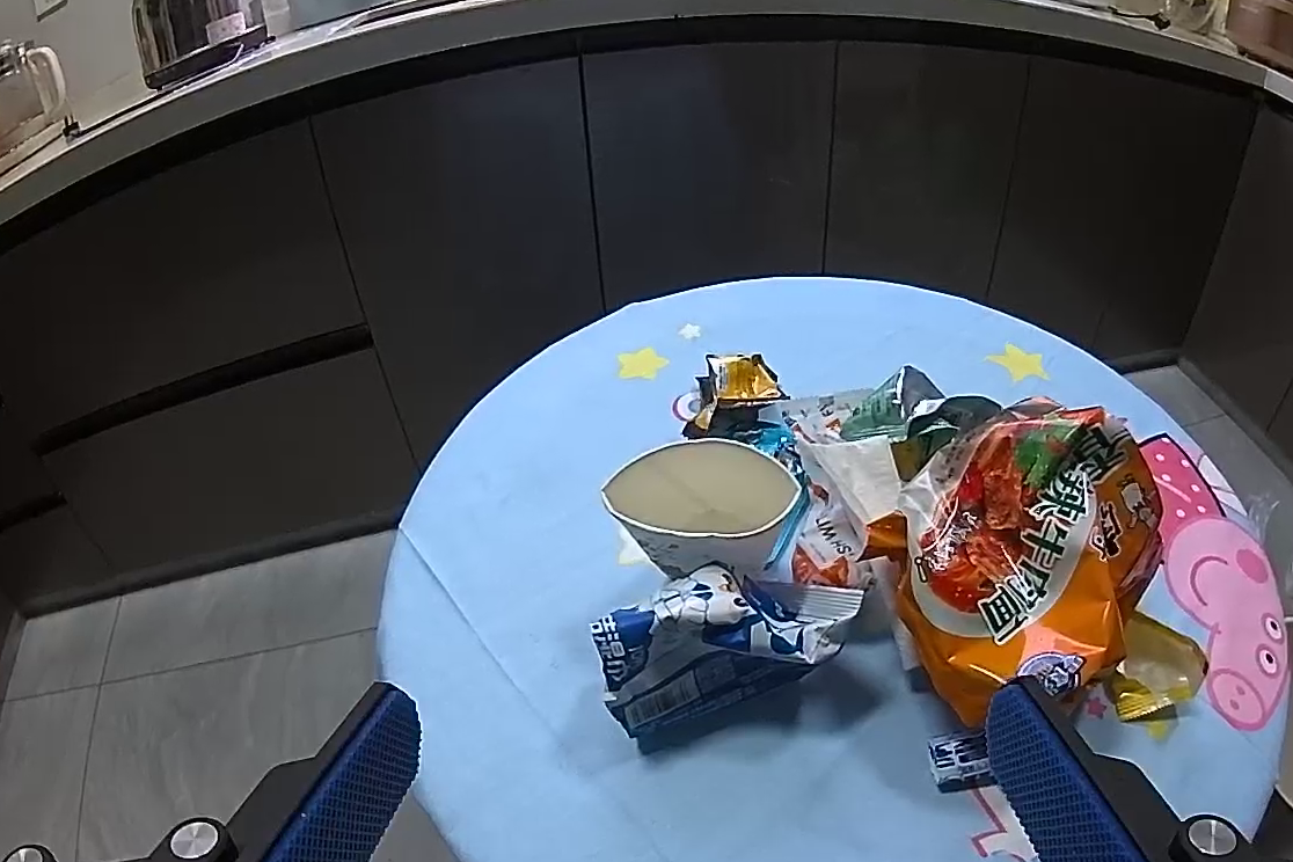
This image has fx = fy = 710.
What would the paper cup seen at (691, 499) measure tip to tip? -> approx. 0.085 meters
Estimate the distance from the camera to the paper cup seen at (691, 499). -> approx. 0.331 meters
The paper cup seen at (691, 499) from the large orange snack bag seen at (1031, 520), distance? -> approx. 0.156 meters
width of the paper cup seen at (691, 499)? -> approx. 0.058 meters
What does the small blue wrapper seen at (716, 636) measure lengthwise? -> approx. 0.111 meters
